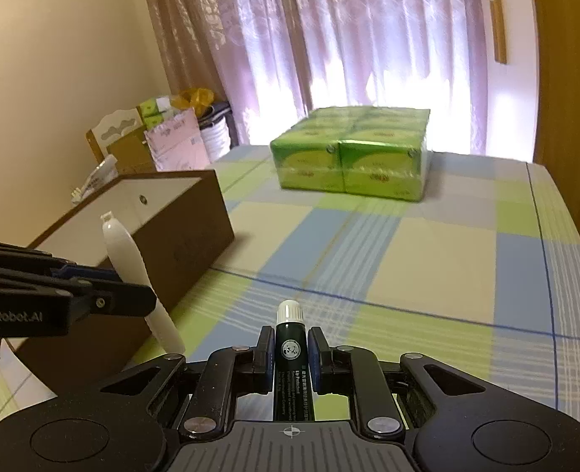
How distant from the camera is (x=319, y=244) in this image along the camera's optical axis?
0.431 meters

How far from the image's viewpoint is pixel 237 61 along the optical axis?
1.554m

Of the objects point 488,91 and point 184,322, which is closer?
point 184,322

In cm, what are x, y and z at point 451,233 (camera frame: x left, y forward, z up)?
(-22.5, 39.5, 0.6)

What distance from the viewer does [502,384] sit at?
8.25 inches

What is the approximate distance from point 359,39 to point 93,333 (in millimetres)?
1548

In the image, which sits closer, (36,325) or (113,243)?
(36,325)

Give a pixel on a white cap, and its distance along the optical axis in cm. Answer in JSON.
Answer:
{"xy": [291, 312], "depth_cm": 12.6}

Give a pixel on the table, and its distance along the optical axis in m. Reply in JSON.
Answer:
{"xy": [438, 262], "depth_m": 0.357}

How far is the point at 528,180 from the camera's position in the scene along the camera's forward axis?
0.468 metres

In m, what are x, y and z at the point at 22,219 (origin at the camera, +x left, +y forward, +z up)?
(1.430, 1.220, 0.120)

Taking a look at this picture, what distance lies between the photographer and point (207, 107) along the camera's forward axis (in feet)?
5.188

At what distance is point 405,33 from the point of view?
3.782 ft

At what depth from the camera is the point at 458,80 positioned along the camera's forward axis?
1150mm

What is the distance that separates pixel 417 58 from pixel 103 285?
1.531m

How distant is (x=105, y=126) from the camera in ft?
4.352

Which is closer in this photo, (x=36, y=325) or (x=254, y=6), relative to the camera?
(x=36, y=325)

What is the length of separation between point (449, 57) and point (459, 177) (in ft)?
3.313

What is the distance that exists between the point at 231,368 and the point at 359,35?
1.583 m
